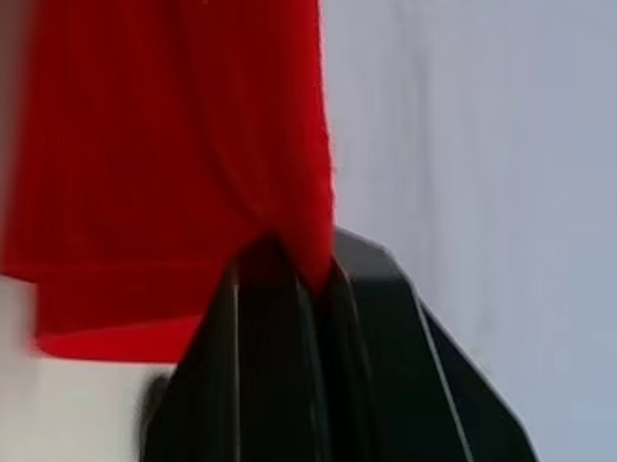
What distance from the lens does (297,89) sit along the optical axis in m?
0.08

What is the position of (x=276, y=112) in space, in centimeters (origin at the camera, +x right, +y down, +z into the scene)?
(-0.4, -1.3, 8.3)

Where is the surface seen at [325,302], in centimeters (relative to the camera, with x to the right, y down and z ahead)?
(0.2, 0.7, 7.5)

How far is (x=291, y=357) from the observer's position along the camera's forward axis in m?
0.07

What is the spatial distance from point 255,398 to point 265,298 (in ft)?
0.04

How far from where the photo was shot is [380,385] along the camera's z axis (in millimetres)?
67

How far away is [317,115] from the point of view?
0.277 feet

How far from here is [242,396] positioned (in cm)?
6.4

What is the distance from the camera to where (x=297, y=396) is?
0.07 meters

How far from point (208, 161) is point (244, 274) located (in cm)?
3.8

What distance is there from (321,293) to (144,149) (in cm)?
6.2

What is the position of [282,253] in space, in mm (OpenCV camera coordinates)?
(-3, 2, 79)

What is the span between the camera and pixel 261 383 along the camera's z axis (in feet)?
0.21

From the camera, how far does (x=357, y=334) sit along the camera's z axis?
7.0 cm

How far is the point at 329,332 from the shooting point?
0.07 metres

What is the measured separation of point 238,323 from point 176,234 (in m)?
0.05
